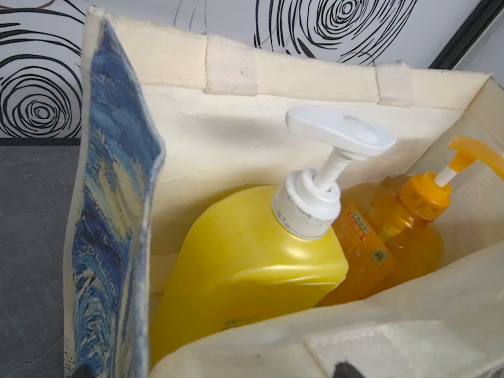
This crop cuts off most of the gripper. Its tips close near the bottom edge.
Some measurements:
Operator: Can you confirm the white pump lies to the right of the end effector?
Robot: Yes.
Operator: how far is the white pump in front of gripper along the direction its pointing
In cm, please. A rough figure will do.
Robot: 9 centimetres.
